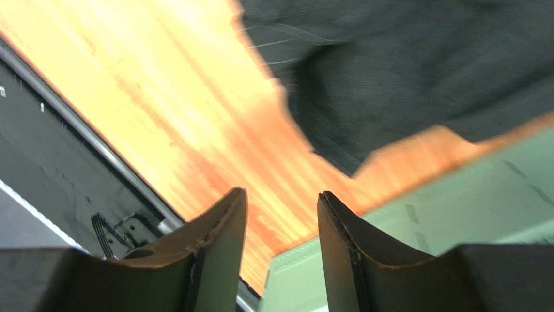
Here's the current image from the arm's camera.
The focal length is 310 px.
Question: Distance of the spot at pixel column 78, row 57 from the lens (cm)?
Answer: 27.0 cm.

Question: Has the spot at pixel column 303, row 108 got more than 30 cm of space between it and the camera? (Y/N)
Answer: N.

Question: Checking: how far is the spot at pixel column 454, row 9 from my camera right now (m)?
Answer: 0.200 m.

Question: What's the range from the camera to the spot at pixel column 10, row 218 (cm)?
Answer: 36.9 cm.

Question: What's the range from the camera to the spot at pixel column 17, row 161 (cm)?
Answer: 32.7 cm.

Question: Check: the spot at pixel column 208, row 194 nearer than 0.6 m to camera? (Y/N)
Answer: Y.

